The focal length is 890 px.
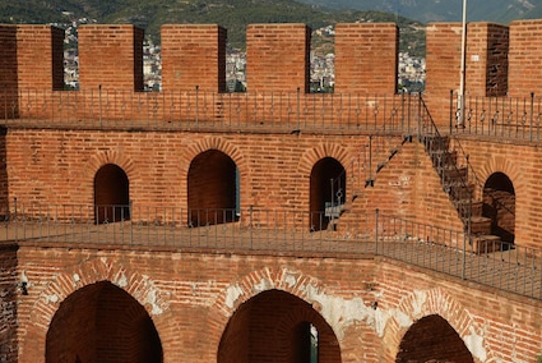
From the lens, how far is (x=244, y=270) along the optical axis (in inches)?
618

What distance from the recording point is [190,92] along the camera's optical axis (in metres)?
17.9

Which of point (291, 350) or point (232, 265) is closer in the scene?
point (232, 265)

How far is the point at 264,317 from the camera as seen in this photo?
18.5 m

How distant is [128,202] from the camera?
755 inches

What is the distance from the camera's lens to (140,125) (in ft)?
57.7

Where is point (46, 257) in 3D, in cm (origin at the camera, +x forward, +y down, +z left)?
(1642, 140, 415)

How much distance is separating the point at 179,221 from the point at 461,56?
20.8 ft

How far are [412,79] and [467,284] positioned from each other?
44.3 feet

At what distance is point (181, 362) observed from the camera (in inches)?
640

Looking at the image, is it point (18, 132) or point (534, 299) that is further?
point (18, 132)

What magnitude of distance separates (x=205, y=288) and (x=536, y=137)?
6.31m

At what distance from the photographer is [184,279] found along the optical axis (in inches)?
629

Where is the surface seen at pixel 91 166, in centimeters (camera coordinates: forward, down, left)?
(1795, -30, 363)

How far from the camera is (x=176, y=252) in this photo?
15936 millimetres

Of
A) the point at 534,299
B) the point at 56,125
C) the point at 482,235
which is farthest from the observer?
the point at 56,125

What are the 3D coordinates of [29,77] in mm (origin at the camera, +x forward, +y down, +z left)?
(18763, -2191, 5083)

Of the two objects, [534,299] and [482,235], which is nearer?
[534,299]

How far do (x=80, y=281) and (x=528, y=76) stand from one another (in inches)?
351

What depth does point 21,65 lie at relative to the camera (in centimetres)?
1875

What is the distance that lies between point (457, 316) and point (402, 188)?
321 centimetres

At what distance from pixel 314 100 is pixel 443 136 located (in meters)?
2.71

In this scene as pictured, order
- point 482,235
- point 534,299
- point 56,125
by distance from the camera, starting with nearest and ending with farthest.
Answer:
point 534,299 → point 482,235 → point 56,125
